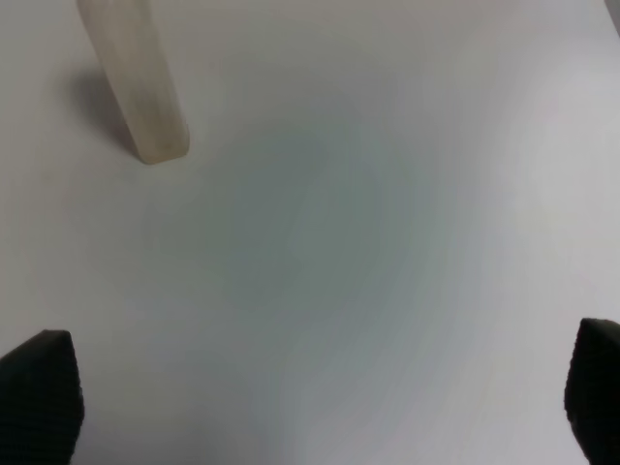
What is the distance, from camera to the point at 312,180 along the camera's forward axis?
0.455 metres

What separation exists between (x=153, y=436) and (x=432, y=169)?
28.0 cm

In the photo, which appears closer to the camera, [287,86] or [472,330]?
[472,330]

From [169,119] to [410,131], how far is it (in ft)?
0.638

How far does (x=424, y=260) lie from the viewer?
412 millimetres

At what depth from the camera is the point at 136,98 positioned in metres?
0.419

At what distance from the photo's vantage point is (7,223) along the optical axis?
42.4cm

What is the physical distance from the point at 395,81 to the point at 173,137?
205 mm

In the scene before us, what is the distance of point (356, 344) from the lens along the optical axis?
0.371 m

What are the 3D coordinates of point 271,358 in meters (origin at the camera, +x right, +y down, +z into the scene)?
(-0.025, 0.077, 0.364)

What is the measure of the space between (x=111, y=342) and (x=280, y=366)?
10.6 centimetres

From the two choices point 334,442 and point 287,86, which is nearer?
point 334,442

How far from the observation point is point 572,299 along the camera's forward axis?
394 mm

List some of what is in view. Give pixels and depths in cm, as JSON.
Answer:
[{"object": "bottle", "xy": [136, 86], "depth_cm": 41.3}]

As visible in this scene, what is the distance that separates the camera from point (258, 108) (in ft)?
1.652

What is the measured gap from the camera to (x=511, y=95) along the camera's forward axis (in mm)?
521

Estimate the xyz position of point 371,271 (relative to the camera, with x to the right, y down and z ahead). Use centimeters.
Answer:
(4.1, 2.7, 40.5)
